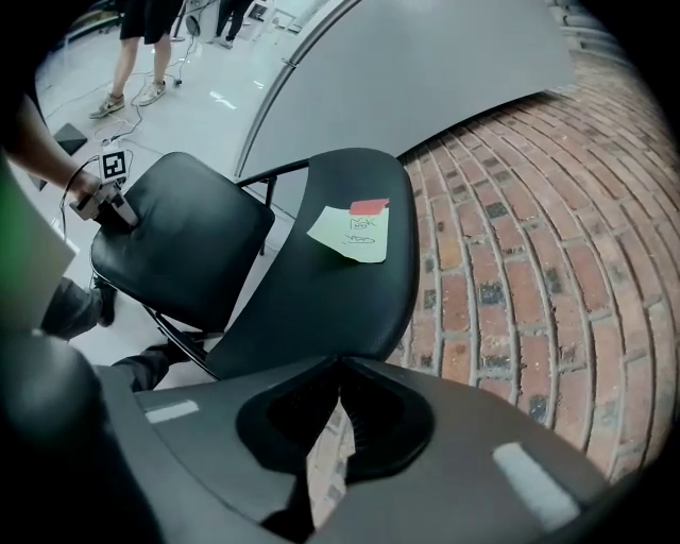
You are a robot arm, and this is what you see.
Depth reading at point (444, 288)? Use inches. Answer in JSON. Answer: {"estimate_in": 11}
Say which is nearer to the lens: point (474, 221) or point (427, 234). Answer in JSON. Answer: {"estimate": "point (474, 221)"}
Compute the norm of the vector from point (232, 156) to point (444, 288). Use inches. Answer in JSON. Answer: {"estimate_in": 44}
Is point (428, 143) set back farther from the camera than point (288, 179)? Answer in JSON. Answer: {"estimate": false}
How far is point (217, 157) from where the picture was taken? Use inches. Answer in JSON. Answer: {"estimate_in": 26}
From the camera, how far is point (232, 156)? Use inches. Answer in JSON. Answer: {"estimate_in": 27}
Distance between point (474, 221) and point (428, 143) please
Use inches. Answer in JSON. Answer: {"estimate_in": 20}
